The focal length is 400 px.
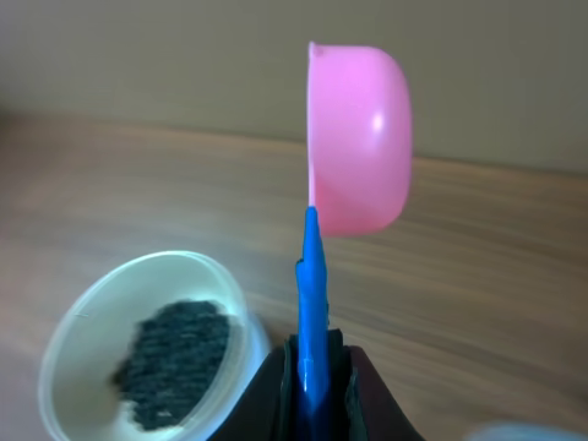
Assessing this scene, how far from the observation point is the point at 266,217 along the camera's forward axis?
499 mm

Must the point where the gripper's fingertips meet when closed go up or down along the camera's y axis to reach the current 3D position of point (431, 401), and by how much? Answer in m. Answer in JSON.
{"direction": "down", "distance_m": 0.120}

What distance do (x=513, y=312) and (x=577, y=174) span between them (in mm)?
187

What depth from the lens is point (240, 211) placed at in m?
0.516

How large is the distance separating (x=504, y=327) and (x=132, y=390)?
34.0 cm

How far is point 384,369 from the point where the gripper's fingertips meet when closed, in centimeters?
29.1

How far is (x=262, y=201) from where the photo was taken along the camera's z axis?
51.6 centimetres

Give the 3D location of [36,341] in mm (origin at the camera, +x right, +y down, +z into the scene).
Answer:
(-300, 141, 480)

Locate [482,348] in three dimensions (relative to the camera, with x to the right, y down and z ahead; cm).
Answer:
(16.8, 11.5, 34.4)

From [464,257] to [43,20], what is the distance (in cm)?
67.2

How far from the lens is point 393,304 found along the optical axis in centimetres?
39.0

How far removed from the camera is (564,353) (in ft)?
1.063

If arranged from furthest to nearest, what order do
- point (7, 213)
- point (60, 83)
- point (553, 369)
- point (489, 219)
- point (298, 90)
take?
point (60, 83) > point (7, 213) > point (298, 90) > point (489, 219) > point (553, 369)

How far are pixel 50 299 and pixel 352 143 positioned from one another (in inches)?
20.44

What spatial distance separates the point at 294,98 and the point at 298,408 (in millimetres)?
481

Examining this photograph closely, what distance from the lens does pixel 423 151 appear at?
490 mm

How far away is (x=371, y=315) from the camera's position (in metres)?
0.390

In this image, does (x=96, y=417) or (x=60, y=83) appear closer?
(x=96, y=417)

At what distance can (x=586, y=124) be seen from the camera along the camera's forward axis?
0.370 meters

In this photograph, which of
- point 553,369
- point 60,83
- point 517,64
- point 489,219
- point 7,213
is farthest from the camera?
point 60,83

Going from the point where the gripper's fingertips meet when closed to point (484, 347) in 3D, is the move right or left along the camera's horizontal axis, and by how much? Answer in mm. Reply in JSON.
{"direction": "right", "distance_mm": 165}

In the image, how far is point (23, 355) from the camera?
0.473m

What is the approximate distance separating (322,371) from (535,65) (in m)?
0.387

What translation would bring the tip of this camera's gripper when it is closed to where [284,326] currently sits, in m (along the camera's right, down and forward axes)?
(-0.015, 0.073, 0.312)

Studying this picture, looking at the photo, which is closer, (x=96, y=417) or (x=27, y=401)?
(x=96, y=417)

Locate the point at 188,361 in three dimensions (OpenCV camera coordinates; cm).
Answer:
(-9.4, 12.6, 35.9)

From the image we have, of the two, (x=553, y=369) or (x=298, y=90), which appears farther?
(x=298, y=90)
